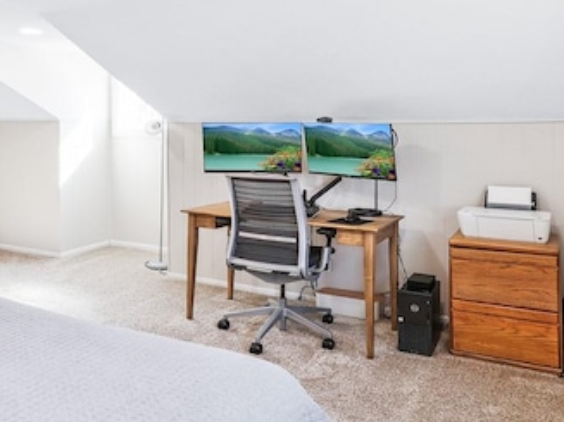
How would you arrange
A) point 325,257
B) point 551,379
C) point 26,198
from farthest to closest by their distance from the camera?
point 26,198, point 325,257, point 551,379

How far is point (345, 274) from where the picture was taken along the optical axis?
4399 mm

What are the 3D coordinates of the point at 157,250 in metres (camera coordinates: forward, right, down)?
(6.14, -1.23, 0.39)

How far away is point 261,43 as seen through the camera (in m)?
3.66

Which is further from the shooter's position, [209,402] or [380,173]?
[380,173]

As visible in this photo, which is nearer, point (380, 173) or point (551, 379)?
point (551, 379)

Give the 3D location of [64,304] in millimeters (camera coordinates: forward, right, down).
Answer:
(4428, -1568, 672)

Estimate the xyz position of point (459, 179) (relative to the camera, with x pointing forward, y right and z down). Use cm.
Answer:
(404, 111, -19)

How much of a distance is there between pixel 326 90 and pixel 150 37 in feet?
3.68

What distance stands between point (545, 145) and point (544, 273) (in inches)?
35.9

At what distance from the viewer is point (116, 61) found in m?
4.17

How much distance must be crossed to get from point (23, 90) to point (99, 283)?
1758 mm

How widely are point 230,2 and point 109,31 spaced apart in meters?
0.92

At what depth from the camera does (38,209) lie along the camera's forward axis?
5.95 metres

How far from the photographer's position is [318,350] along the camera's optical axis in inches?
140

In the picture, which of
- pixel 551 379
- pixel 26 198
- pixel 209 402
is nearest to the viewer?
pixel 209 402

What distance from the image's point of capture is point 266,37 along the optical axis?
3.58 m

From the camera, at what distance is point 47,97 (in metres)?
5.52

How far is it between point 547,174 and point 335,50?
1.46 m

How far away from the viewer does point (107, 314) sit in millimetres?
4215

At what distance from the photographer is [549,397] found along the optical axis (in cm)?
296

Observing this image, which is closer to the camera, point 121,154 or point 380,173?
point 380,173

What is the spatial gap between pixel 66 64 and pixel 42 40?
88 cm
